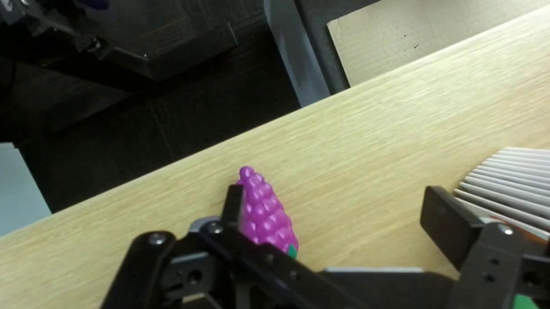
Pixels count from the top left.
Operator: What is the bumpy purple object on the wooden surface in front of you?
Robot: A toy bunch of grapes
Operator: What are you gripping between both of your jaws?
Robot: Nothing, the jaws are open
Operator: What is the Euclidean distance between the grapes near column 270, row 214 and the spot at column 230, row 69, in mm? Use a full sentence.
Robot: The 3D distance between the grapes near column 270, row 214 and the spot at column 230, row 69 comes to 893 millimeters.
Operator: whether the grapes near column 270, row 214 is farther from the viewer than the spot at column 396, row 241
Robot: no
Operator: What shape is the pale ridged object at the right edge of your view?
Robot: It is fan-shaped, with ridges spreading outward.
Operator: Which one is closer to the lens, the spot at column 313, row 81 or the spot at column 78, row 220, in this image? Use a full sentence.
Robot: Between the spot at column 313, row 81 and the spot at column 78, row 220, the one that comes first in depth is the spot at column 78, row 220.
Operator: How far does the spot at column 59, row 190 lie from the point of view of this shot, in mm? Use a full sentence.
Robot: From where the picture was taken, the spot at column 59, row 190 is about 1079 millimeters away.
